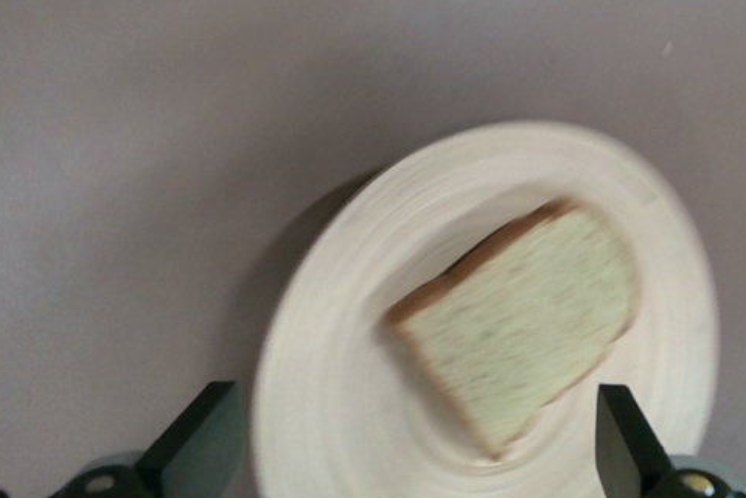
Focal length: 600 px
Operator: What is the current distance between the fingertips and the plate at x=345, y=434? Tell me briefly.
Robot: The straight-line distance between the gripper tips and the plate at x=345, y=434 is 0.189 m.
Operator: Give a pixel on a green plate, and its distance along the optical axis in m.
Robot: I don't see the green plate anywhere in the frame.
